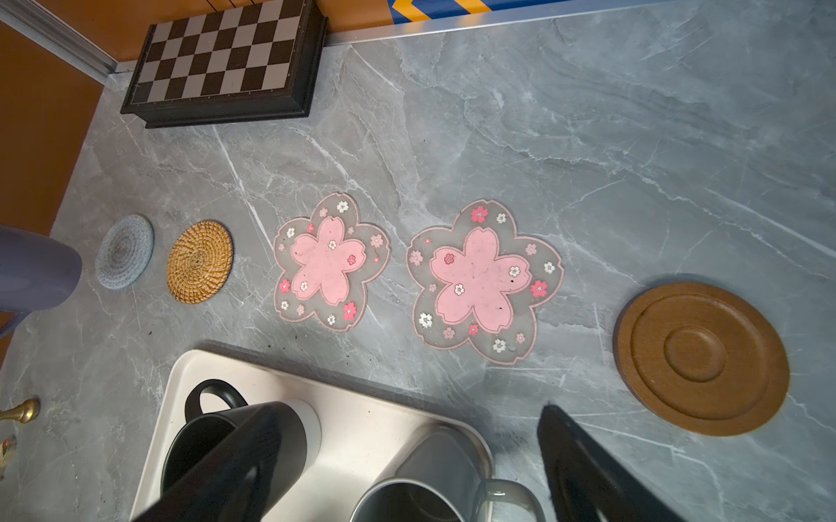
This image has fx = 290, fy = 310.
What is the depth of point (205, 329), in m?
0.375
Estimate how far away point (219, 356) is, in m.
0.348
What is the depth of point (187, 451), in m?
0.240
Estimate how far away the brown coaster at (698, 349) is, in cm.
21.9
